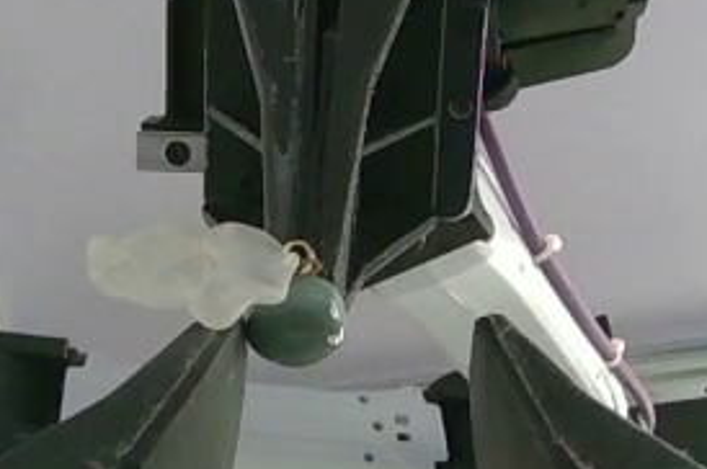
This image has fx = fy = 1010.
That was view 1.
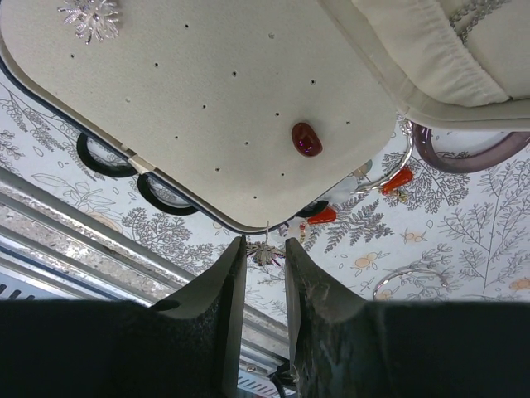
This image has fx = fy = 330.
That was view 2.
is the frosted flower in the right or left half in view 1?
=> Left.
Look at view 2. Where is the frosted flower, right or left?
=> Left.
